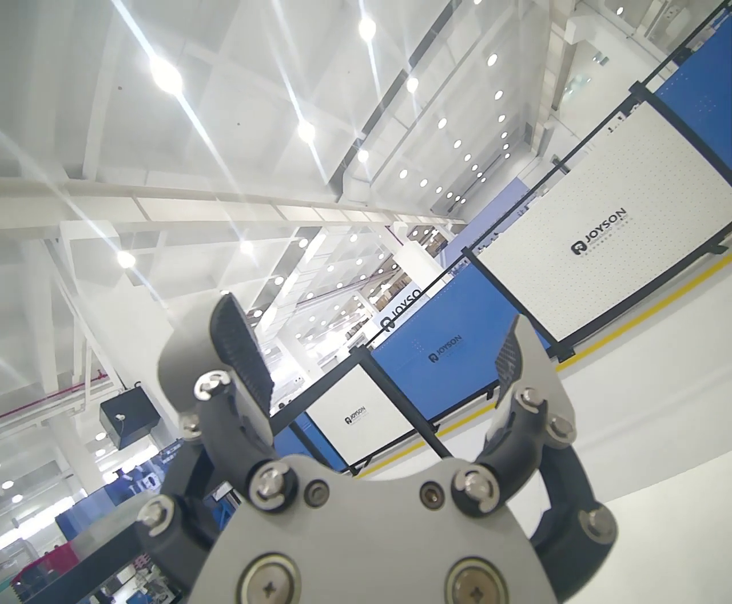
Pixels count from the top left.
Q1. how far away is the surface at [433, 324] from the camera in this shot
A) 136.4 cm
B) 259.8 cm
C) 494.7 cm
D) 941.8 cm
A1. B)

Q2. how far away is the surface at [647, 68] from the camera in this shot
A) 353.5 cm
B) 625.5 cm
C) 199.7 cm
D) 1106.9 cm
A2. B)

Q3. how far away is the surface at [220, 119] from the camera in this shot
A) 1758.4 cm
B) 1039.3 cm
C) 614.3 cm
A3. C)

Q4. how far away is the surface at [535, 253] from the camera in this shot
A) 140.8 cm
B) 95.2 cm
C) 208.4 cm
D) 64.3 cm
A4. C)

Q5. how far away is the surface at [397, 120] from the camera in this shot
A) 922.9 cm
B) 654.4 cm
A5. A)

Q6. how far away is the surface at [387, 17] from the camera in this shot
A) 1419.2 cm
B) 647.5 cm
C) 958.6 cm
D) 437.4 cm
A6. B)

